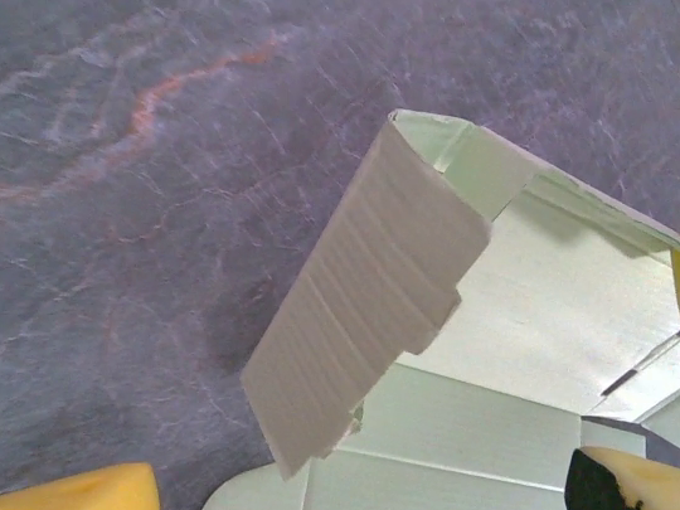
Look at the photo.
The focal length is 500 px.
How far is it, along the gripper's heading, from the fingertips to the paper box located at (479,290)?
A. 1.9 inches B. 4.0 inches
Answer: B.
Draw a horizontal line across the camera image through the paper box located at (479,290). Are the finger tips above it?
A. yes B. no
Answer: B.
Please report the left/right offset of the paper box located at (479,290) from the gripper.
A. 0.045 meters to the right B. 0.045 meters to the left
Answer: A.
